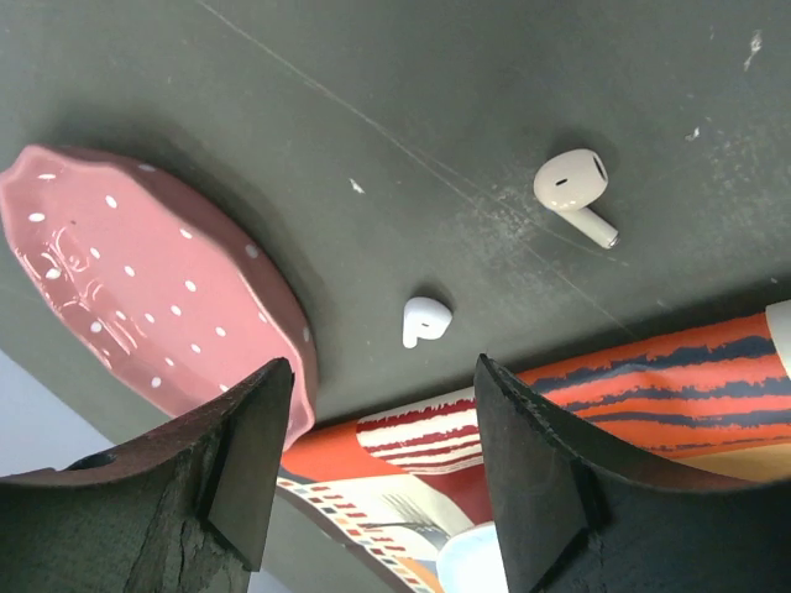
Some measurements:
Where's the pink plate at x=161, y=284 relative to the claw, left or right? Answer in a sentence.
Pretty sure it's left.
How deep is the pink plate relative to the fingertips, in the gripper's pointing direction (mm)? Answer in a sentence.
The pink plate is 88 millimetres ahead.
